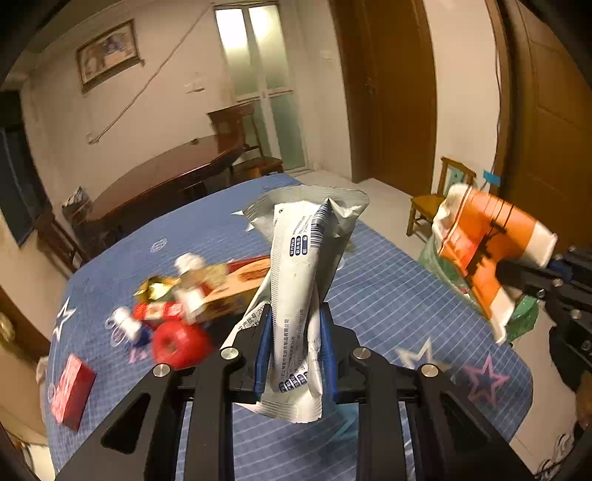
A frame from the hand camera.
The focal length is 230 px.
### From where this photo was taken, how far away is the spot at (x=462, y=111)?
Depth: 31.5 inches.

### So how far is the spot at (x=462, y=111) from the spot at (x=280, y=447)?
About 58.0 inches apart.

### Which would the camera see as farther away: the spot at (x=204, y=106) or the spot at (x=280, y=447)?
the spot at (x=204, y=106)

### What is the distance between the camera and the spot at (x=346, y=263)?
It's 13.1 inches away.

### Say which is nearer to the lens: the spot at (x=409, y=338) or the spot at (x=108, y=305).
The spot at (x=409, y=338) is the nearer one.

